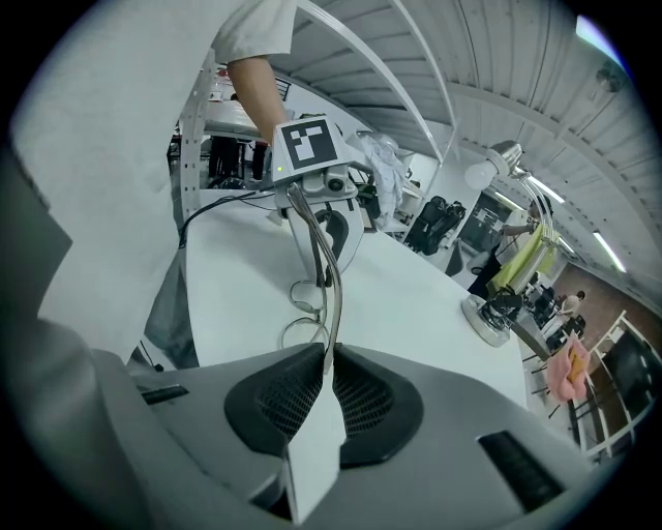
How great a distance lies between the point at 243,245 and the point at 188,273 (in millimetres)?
112

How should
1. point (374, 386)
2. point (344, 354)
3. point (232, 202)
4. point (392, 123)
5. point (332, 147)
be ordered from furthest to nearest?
point (392, 123)
point (232, 202)
point (332, 147)
point (344, 354)
point (374, 386)

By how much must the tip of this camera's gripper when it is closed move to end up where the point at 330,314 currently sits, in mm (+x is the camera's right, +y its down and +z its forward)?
(6, 14, 98)

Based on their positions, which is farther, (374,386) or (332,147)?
(332,147)

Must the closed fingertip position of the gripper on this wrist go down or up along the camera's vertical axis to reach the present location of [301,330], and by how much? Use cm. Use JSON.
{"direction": "down", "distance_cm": 2.5}

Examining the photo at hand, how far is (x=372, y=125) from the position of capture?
1.10 meters

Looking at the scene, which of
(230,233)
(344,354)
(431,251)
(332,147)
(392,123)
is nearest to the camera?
(344,354)

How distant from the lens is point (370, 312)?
23.3 centimetres

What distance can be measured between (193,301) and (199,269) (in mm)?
63

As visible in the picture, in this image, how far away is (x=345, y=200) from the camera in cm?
19.3

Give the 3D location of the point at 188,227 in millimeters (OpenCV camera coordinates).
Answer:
(-307, -80, 262)

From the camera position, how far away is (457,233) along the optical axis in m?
3.92

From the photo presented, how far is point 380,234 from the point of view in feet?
1.81

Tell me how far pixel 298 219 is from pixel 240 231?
202mm

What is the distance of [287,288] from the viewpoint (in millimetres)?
222

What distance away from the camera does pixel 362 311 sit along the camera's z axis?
9.06 inches

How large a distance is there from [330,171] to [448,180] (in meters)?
5.06

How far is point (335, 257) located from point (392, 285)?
0.598 feet

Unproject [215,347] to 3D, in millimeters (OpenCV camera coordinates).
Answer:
(-114, 82, 122)

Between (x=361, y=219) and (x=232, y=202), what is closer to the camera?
(x=361, y=219)

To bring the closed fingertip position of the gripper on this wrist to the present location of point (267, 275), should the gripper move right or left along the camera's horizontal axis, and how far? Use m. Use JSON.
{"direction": "left", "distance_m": 0.092}

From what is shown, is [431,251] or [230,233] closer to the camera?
[230,233]

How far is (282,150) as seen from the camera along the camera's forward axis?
0.470 feet

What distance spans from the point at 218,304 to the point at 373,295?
0.776 ft

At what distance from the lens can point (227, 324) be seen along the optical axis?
0.482ft

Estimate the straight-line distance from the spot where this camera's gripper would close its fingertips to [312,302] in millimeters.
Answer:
109

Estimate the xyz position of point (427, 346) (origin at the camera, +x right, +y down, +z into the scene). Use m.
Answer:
(0.149, 0.126, 0.202)
